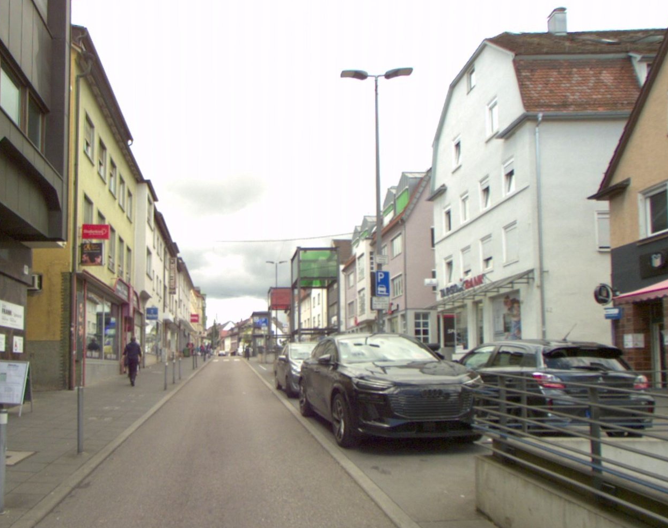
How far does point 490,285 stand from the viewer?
83.2ft

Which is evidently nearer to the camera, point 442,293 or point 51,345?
point 51,345

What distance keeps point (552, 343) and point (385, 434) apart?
17246 millimetres

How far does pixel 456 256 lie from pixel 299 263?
35.7 ft

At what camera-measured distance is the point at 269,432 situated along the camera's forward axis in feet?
28.0

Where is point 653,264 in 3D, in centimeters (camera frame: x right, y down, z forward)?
(874, 26, 1668)

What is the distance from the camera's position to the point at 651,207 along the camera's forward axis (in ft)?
56.9

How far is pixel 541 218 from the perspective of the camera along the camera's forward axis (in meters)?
22.4

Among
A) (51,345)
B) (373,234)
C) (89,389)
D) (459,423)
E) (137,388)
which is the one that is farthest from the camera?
(373,234)

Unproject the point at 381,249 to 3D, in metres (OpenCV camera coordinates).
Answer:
(3.31, -0.98, 42.36)

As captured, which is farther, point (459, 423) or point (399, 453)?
point (399, 453)

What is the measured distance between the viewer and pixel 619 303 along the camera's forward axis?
15.1m

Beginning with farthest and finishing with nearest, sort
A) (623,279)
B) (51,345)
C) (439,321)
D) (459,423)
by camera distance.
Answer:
(439,321)
(623,279)
(51,345)
(459,423)

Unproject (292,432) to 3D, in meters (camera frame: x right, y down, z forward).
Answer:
(-0.78, 3.05, 8.64)

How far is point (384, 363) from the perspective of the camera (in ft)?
29.9

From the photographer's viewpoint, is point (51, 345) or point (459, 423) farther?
point (51, 345)

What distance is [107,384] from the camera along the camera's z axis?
15754 millimetres

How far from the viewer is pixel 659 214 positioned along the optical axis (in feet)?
61.1

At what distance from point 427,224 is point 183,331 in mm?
27375

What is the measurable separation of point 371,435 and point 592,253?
62.4ft

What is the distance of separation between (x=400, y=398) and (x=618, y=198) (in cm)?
1491

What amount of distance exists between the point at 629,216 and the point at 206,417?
574 inches

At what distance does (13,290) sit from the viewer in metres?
9.55
